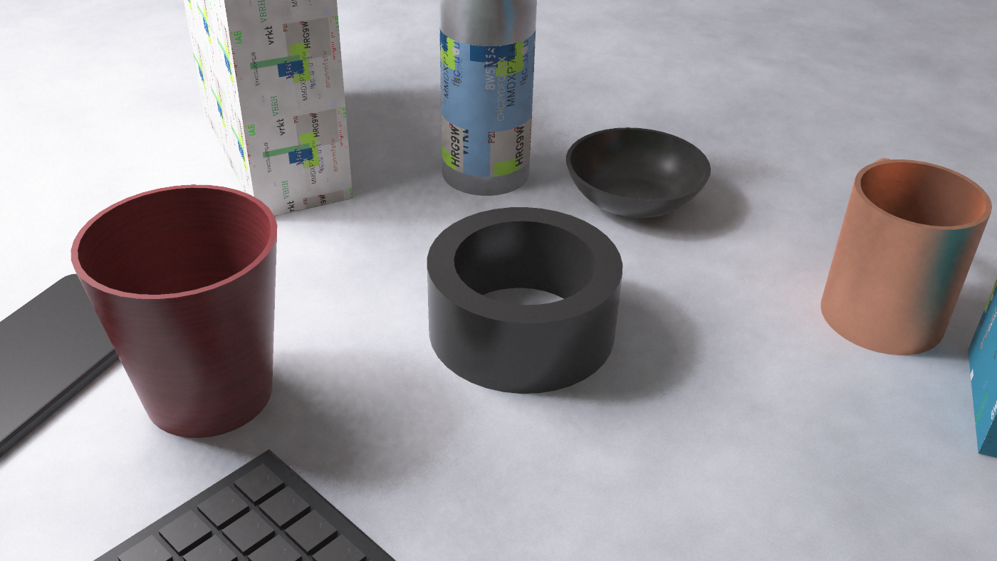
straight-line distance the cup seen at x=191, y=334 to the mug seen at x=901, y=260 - 355 millimeters
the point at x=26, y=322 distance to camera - 546 millimeters
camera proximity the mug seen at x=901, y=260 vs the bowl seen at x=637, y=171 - the mug
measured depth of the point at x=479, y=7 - 596 millimeters
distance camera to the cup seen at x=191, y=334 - 440 millimeters
